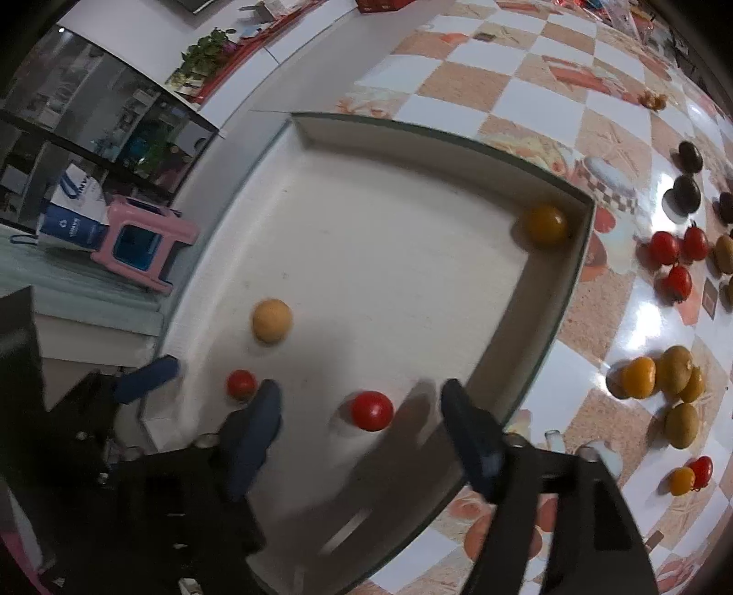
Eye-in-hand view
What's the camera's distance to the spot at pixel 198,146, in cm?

It's about 119 centimeters away.

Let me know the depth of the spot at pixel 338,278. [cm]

Around 17 centimeters.

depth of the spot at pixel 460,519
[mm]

I'd estimate 120 millimeters.

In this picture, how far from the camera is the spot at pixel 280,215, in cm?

Looks like 19 centimeters.

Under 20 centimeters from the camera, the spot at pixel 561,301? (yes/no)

yes

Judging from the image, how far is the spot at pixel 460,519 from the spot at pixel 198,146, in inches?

I get 70 inches.

